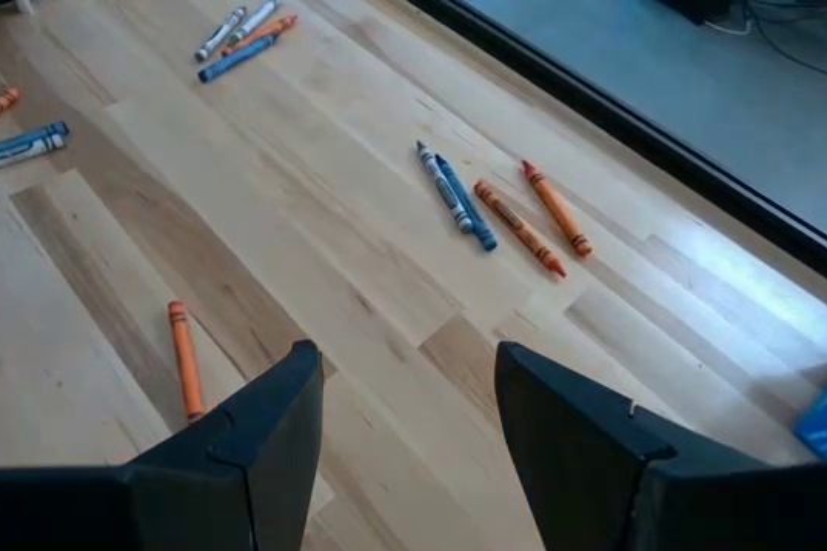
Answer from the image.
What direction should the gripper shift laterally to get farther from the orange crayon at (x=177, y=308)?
right
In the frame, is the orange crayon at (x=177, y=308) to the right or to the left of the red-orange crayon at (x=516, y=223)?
left
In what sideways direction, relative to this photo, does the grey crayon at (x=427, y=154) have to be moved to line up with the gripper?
left
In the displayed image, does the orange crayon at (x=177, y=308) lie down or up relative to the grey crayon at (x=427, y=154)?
down
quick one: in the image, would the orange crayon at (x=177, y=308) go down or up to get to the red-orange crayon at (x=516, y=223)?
up
